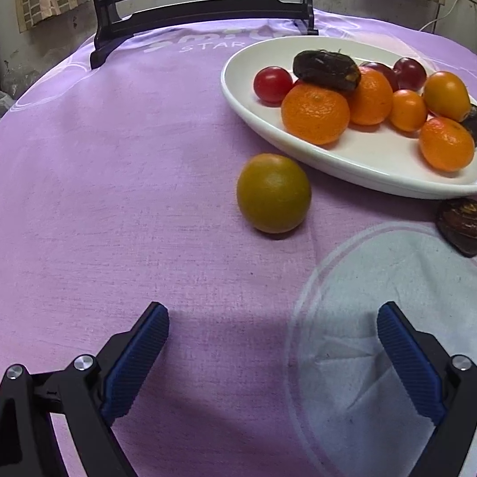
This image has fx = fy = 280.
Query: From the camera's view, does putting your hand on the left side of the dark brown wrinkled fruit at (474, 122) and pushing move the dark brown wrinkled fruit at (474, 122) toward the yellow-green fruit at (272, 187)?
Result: no
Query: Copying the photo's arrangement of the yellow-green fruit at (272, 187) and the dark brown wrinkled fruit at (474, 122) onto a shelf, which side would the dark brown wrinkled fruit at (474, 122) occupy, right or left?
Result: right
